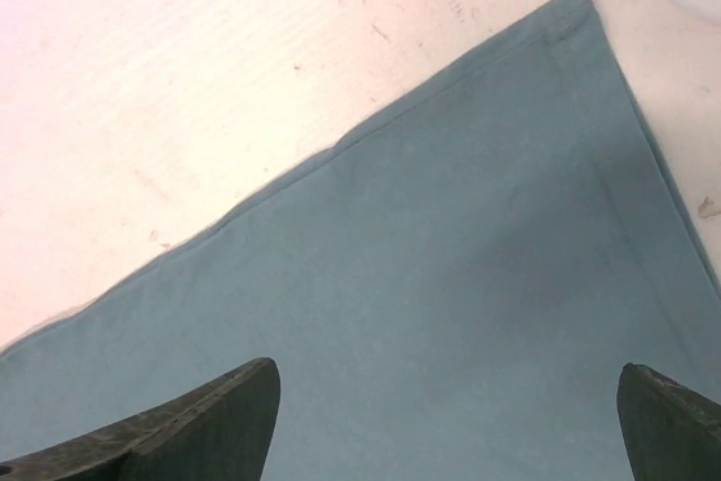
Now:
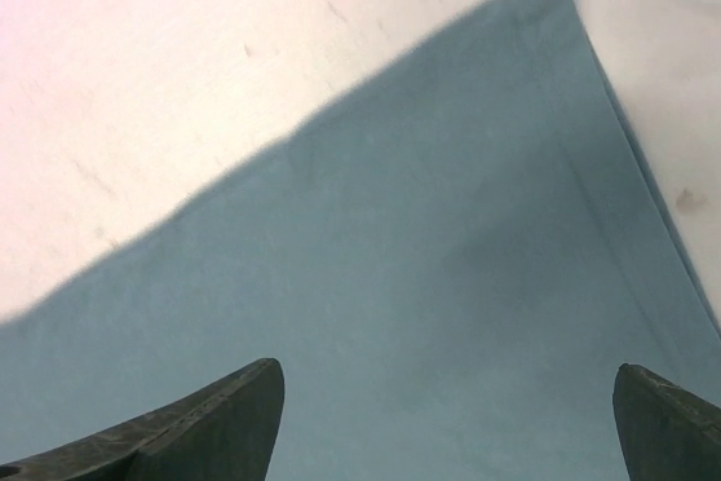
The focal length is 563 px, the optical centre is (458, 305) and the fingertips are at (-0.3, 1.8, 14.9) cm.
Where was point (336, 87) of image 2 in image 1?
[379, 101]
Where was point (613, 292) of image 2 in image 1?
[637, 296]
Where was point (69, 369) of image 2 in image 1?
[120, 363]
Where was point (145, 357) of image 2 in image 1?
[191, 351]
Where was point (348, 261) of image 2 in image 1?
[385, 263]
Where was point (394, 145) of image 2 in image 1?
[431, 154]
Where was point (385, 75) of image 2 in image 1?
[425, 90]
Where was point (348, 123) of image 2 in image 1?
[389, 133]
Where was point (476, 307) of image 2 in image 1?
[505, 307]
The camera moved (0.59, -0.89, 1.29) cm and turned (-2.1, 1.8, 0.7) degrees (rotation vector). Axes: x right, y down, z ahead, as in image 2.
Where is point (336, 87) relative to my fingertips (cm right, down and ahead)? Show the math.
Same point in image 1: (379, 101)
Lens distortion: small
Without the rotation = (379, 101) rotated by (2.1, -1.8, -0.7) degrees = (357, 77)
Disparity in x = 357 − 336 = 21 px
Pixels from centre = 357 − 458 = -101 px
Depth = (focal length × move right − pixels from centre × move ahead) / disparity = (563 × 0.59 − (-101) × 1.29) / 21 = (332.17 − (-130.29)) / 21 = 462.46 / 21 = 22.0 cm
Right of the camera = (x − centre x) × depth / focal length = (336 − 458) × 22.0 / 563 = -4.8 cm
Down from the camera = (y − centre y) × depth / focal length = (87 − 305) × 22.0 / 563 = -8.5 cm
Offset = (right, down, depth) − fingertips = (-4.8, -8.5, 22.0) − (-0.3, 1.8, 14.9) = (-4.5, -10.3, 7.1) cm
If I closed now, would that point be between the fingertips? no
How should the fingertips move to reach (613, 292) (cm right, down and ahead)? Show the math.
Same point in image 1: (637, 296)
Lens distortion: small
Without the rotation = (637, 296) rotated by (2.1, -1.8, -0.7) degrees = (618, 273)
Disparity in y = 273 − 292 = -19 px
Pixels from centre = 273 − 305 = -32 px
Depth = (focal length × move down − pixels from centre × move ahead) / disparity = (563 × (-0.89) − (-32) × 1.29) / (-19) = (-501.07 − (-41.28)) / (-19) = -459.79 / (-19) = 24.2 cm
Right of the camera = (x − centre x) × depth / focal length = (613 − 458) × 24.2 / 563 = 6.7 cm
Down from the camera = (y − centre y) × depth / focal length = (292 − 305) × 24.2 / 563 = -0.6 cm
Offset = (right, down, depth) − fingertips = (6.7, -0.6, 24.2) − (-0.3, 1.8, 14.9) = (7.0, -2.4, 9.3) cm
If I closed now, would that point be between the fingertips? no
